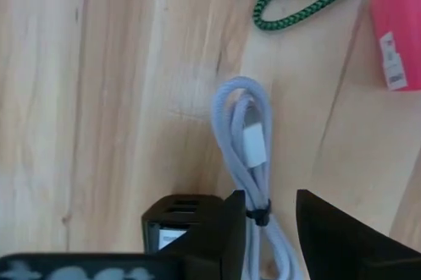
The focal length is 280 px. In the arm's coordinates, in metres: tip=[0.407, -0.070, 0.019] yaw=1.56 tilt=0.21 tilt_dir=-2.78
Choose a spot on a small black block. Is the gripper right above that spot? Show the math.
Small black block: at (172, 230)
Spot straight below the gripper: (273, 191)
Offset right in the image ≈ -0.041 m
Offset up in the image ≈ -0.011 m
Image right, in the arm's axes = (cos(yaw), sin(yaw)) = (cos(1.56), sin(1.56)) = (0.011, 1.000)
Image up, in the arm's axes = (-sin(yaw), cos(yaw)) = (-1.000, 0.011)
Move = offset right × image right + offset up × image up = -0.041 × (0.011, 1.000) + (-0.011) × (-1.000, 0.011) = (0.011, -0.041) m
Goal = tip + move = (0.407, -0.070) + (0.011, -0.041) = (0.418, -0.111) m
Length of the move = √(0.011² + (-0.041)²) = 0.042 m
Lined up (within 0.02 m)? 0.042 ≥ 0.02, so no
